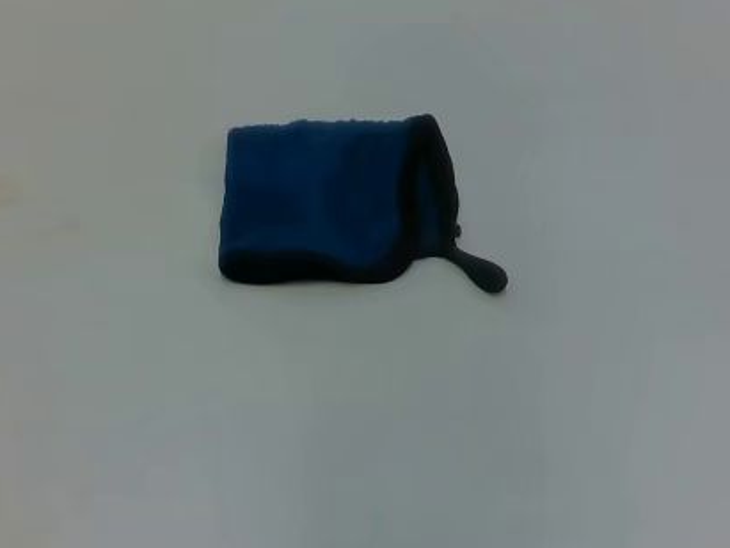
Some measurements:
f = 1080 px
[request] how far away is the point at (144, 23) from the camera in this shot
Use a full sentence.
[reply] The point at (144, 23) appears at a camera distance of 0.686 metres.
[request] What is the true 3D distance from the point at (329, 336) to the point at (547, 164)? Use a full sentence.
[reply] In the real scene, the point at (329, 336) and the point at (547, 164) are separated by 0.169 metres, point to point.
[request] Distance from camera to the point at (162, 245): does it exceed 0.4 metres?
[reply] yep
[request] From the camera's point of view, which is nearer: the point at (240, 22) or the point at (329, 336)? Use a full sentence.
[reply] Checking the point at (240, 22) against the point at (329, 336), the one with less depth is the point at (329, 336).
